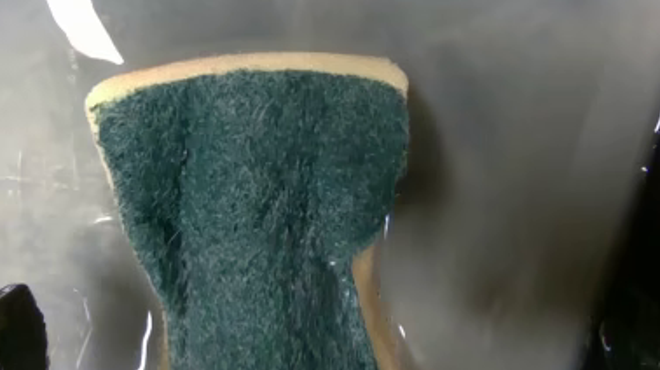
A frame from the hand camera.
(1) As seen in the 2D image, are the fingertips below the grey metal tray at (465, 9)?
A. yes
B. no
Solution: A. yes
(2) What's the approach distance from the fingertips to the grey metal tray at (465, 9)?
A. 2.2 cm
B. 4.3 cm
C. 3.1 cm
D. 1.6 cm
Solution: B. 4.3 cm
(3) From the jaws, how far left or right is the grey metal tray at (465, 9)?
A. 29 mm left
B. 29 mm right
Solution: B. 29 mm right
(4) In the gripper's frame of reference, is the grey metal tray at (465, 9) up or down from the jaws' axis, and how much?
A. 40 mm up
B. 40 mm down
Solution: A. 40 mm up
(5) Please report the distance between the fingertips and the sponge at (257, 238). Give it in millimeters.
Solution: 19 mm
